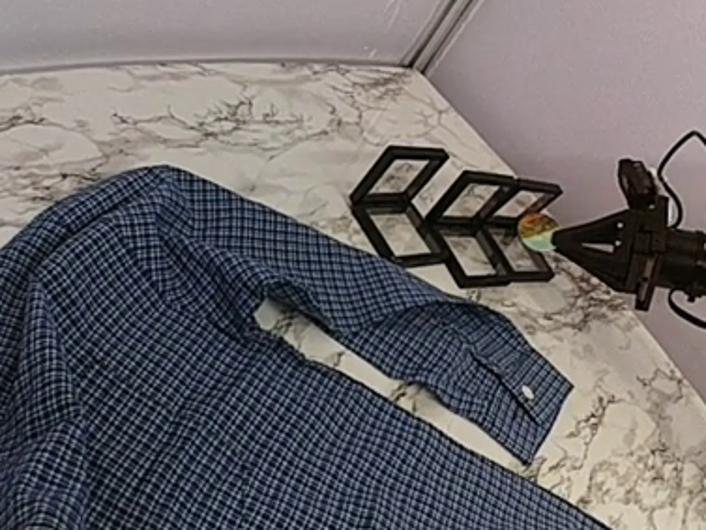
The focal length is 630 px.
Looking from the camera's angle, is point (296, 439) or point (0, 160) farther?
point (0, 160)

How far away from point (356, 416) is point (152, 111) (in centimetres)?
31.8

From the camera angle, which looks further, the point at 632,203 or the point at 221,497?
the point at 632,203

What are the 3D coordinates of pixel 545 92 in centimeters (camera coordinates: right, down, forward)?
(24.3, -22.4, 76.4)

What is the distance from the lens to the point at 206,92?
0.580 m

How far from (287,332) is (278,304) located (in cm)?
2.3

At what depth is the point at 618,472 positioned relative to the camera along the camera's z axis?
48.9cm

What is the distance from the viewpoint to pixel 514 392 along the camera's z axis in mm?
481

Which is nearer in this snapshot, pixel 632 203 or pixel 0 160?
pixel 0 160

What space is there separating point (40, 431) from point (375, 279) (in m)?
0.278

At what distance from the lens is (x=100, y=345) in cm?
35.1

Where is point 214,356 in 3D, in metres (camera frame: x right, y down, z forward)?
(-0.087, 0.056, 0.386)

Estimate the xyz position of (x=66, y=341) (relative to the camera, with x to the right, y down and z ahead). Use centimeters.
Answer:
(-16.6, 4.2, 33.9)

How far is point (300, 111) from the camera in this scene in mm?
631

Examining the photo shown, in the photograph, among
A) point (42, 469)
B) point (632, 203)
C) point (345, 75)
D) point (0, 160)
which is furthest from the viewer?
point (345, 75)

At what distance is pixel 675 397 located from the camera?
24.07 inches

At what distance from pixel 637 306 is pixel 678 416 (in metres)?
0.151

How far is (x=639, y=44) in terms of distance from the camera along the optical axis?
2.176 feet

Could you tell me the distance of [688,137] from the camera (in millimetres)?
640

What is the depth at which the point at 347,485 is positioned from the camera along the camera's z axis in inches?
14.47

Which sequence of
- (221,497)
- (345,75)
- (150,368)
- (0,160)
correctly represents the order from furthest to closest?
1. (345,75)
2. (0,160)
3. (150,368)
4. (221,497)

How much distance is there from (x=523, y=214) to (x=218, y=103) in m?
0.328

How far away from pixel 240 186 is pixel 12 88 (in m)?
0.216
